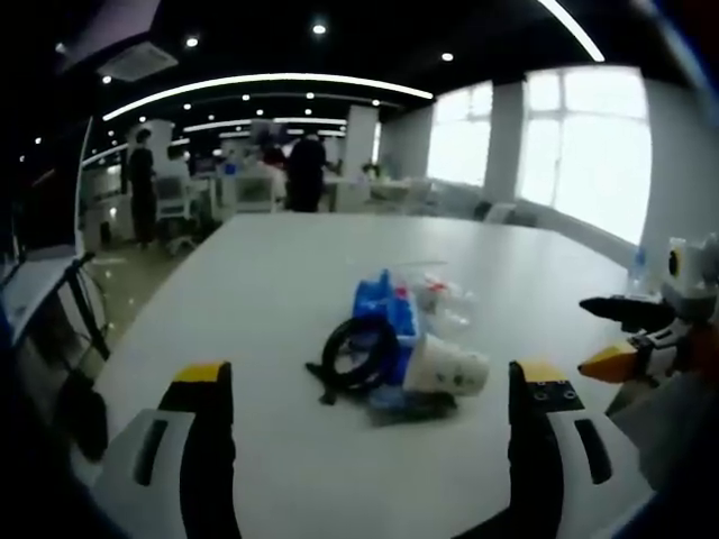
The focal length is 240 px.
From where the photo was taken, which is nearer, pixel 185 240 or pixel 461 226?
pixel 461 226

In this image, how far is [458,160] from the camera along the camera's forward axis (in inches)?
139.49

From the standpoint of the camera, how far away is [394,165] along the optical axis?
19.692ft

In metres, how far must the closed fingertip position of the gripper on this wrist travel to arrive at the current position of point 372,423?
0.149

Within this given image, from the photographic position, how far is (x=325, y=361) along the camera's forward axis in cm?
27.8

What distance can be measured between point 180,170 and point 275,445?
9.307ft

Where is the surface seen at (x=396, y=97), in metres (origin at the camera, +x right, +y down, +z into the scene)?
(0.646, -3.917, 4.629)

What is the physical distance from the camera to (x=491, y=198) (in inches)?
114.02

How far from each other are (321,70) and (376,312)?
436.2 cm

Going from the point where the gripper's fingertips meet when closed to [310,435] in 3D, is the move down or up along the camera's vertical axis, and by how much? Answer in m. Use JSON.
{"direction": "down", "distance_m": 0.124}

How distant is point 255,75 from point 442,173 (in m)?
3.765

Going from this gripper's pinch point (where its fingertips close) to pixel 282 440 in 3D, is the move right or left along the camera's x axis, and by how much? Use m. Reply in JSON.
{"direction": "left", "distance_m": 0.083}

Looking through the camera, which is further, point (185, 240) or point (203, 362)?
point (185, 240)

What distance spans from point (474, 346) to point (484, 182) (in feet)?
10.811

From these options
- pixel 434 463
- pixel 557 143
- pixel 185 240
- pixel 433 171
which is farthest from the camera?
pixel 433 171

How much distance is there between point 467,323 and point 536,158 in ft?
9.171

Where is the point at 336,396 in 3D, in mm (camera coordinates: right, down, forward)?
(-37, 154, 242)

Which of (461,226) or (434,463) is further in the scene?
(461,226)

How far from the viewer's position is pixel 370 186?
3.205 meters

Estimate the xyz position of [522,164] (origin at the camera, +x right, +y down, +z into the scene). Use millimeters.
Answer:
(1886, -1205, 2292)

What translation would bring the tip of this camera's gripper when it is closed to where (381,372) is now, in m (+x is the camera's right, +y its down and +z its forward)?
(0.017, 0.076, 0.133)

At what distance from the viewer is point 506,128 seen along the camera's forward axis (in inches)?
94.56

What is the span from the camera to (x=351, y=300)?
443mm

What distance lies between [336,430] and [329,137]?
6819 mm

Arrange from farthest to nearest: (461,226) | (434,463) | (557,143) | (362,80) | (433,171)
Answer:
(433,171)
(362,80)
(557,143)
(461,226)
(434,463)

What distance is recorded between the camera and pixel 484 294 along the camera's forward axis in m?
0.503

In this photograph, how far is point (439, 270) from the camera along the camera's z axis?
0.610 metres
